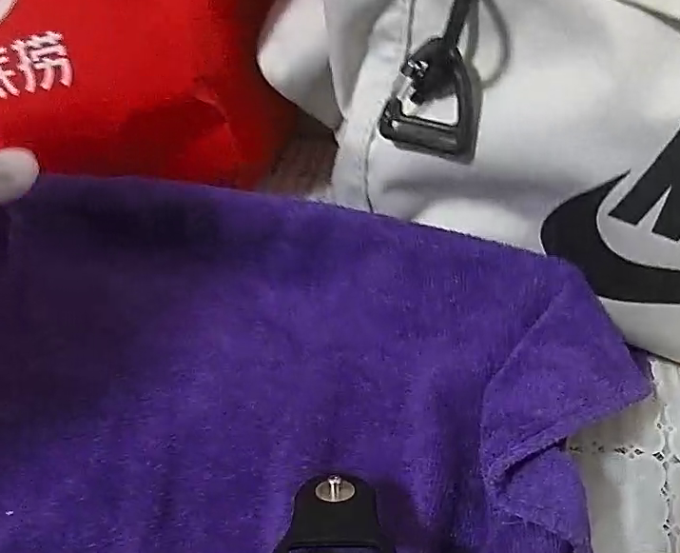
| point [321, 46] or point [677, 485] nearer camera | point [677, 485] |
| point [111, 62] range from camera | 228 mm |
| larger camera distance point [218, 61] or point [287, 145] | point [287, 145] |
| point [573, 411] vs point [460, 412] farther | point [460, 412] |
| point-to-point distance point [287, 145]–point [321, 46] | 100 mm |
